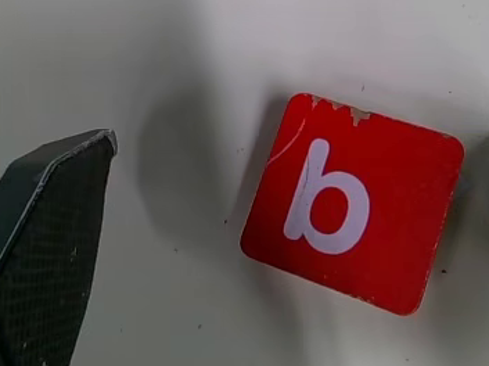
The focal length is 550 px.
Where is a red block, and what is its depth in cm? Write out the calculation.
Location: (358, 183)
Edges: (265, 172), (441, 230)
Size in pixels = √((441 - 265)² + (230 - 172)²) = 185 px
Actual size ≈ 3.0 cm
Distance = focal length · actual size / size in pixels = 550 · 3.0 / 185 = 8.9 cm
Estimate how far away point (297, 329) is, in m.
0.100
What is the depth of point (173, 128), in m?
0.114
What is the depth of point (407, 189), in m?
0.089
